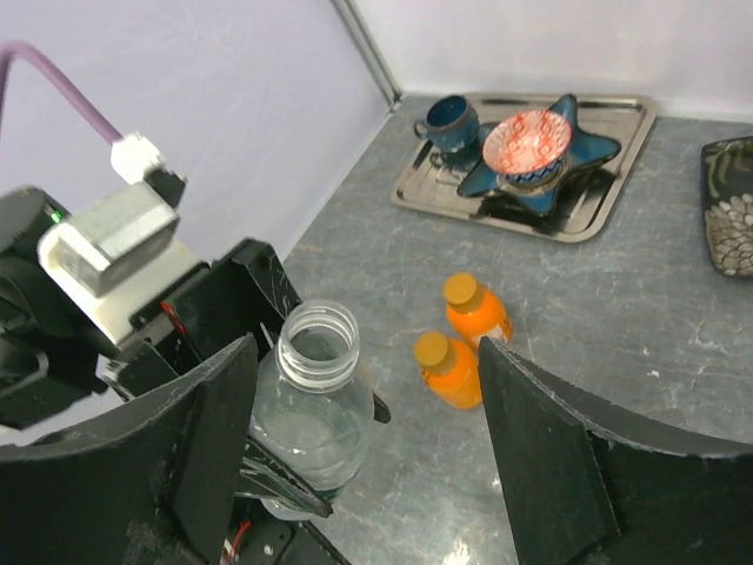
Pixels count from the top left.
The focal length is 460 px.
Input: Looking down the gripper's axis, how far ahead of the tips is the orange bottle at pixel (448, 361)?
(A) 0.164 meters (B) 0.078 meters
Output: A
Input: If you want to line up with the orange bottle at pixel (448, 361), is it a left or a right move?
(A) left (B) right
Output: B
